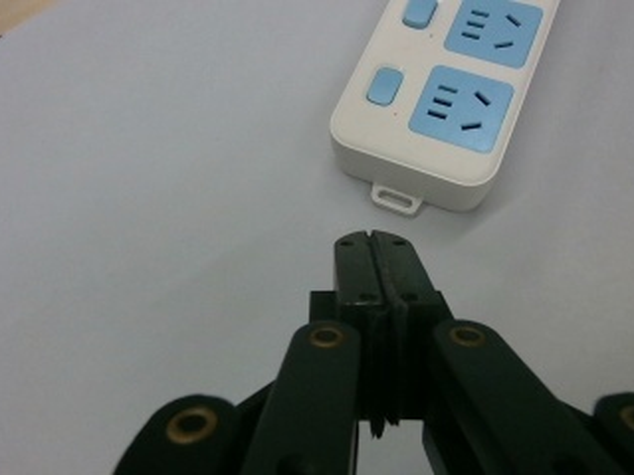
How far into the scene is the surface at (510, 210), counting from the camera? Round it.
0.19 m
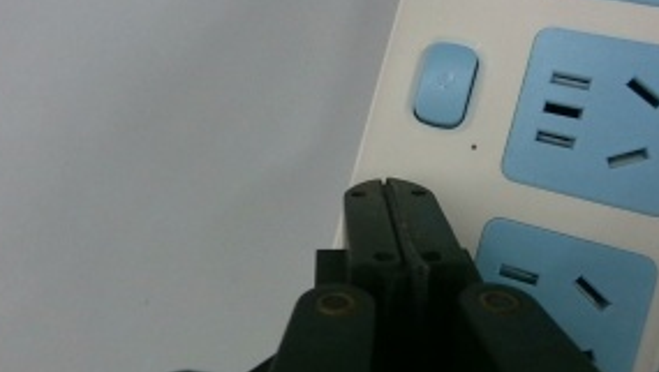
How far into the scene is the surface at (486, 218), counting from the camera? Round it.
0.11 m
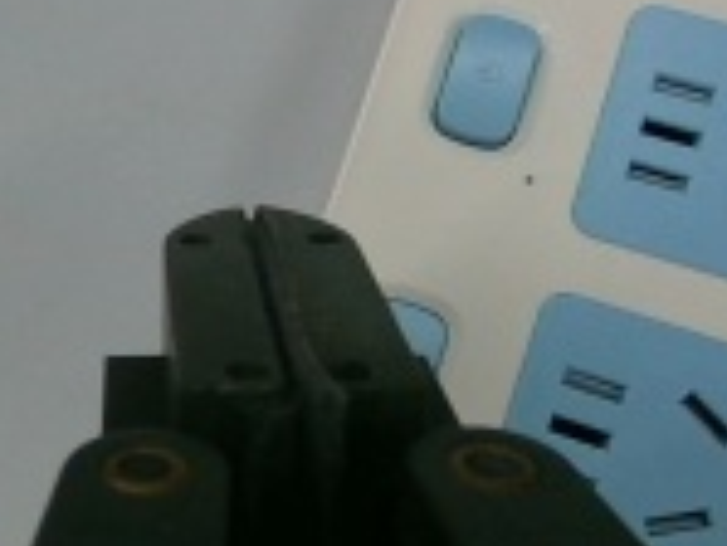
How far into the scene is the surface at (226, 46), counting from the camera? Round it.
0.19 m
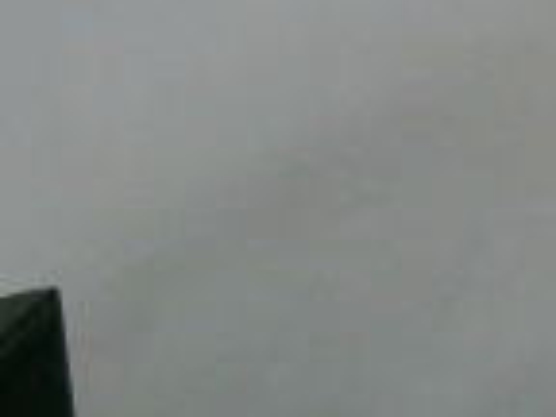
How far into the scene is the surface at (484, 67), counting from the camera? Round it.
0.16 m
